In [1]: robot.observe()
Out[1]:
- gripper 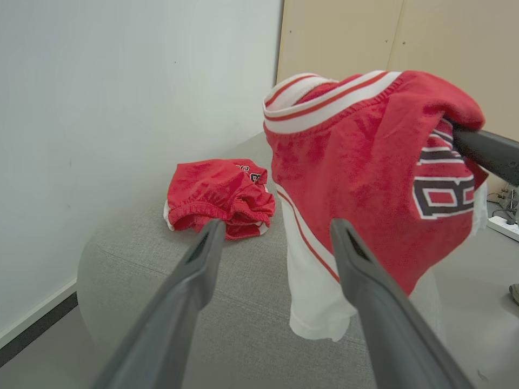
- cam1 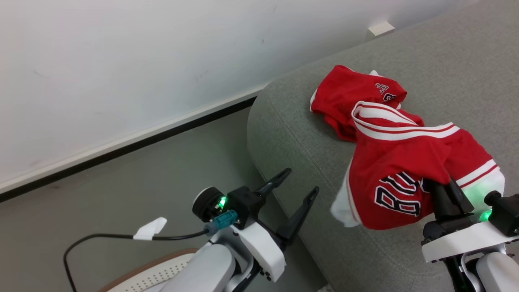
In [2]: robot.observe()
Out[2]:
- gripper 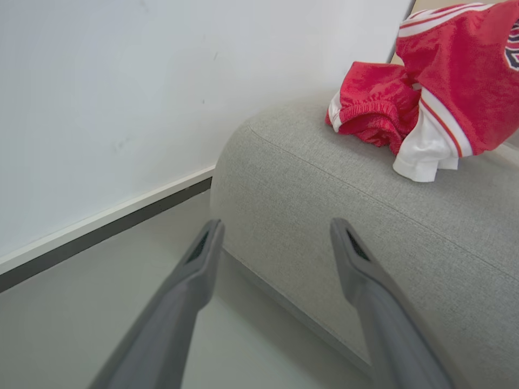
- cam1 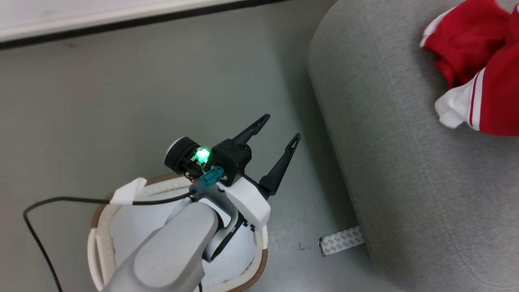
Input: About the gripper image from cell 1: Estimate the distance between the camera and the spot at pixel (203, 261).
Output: 8.5 cm
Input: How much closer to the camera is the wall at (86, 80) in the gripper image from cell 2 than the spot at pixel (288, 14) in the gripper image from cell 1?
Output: 83.8 cm
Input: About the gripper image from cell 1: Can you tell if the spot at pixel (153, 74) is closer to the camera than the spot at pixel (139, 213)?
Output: Nope
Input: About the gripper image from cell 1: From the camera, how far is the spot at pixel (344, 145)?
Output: 16.4 cm
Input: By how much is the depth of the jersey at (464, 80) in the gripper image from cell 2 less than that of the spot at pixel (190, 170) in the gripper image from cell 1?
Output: 16.2 cm
